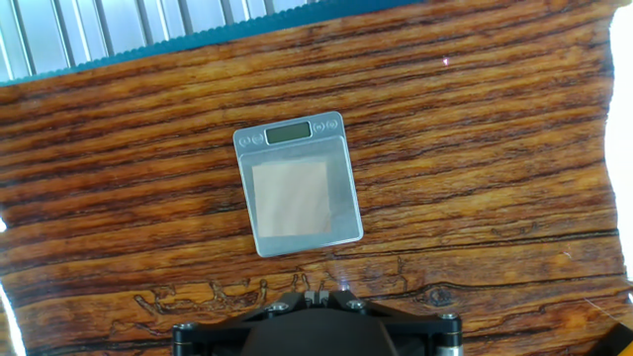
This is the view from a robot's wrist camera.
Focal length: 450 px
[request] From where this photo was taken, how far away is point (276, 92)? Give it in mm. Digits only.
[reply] 430
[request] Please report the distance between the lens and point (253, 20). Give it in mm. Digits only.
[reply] 423
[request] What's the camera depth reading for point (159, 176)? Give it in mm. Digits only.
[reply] 440
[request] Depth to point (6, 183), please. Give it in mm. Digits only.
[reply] 445
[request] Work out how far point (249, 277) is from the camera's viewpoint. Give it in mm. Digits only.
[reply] 449
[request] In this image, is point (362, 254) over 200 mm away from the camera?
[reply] yes
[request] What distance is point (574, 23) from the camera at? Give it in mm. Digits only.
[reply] 415
